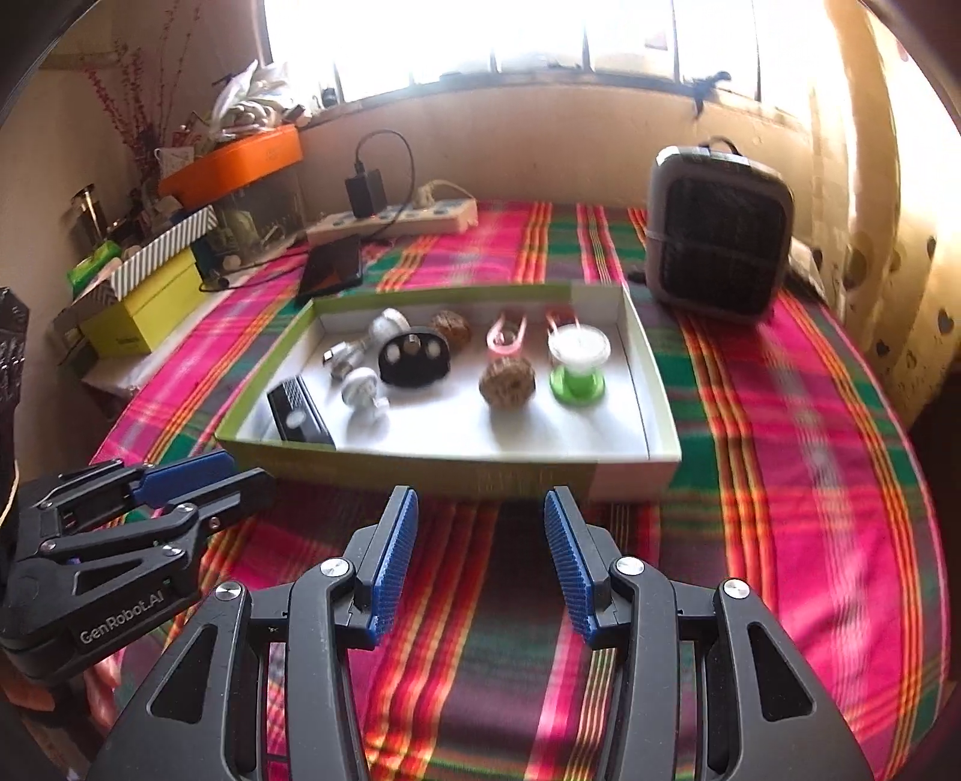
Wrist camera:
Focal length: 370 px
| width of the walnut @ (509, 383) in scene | 3 cm. |
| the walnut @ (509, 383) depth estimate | 20 cm. |
